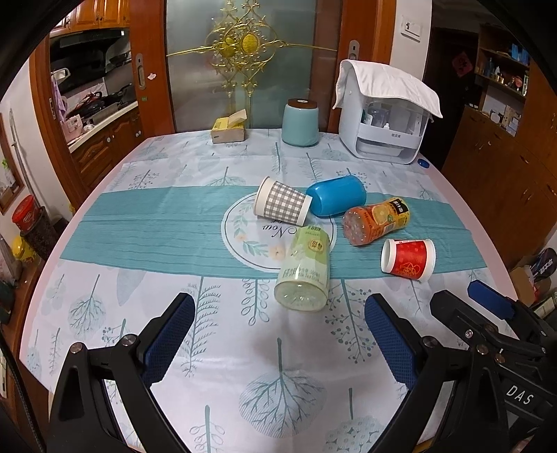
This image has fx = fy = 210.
The spot at pixel 331,68 sits 23 inches from the camera.
Looking through the camera, the spot at pixel 296,220 is about 14 inches away.
Between the spot at pixel 355,348 and the spot at pixel 304,90, the object deeper in the scene is the spot at pixel 304,90.
Measured from the camera, the spot at pixel 232,105 sits behind the spot at pixel 114,313 by 17 inches.
The spot at pixel 216,375 is at a depth of 8 inches.
The segment joining the spot at pixel 296,220 and the spot at pixel 216,375 has a length of 10 inches.
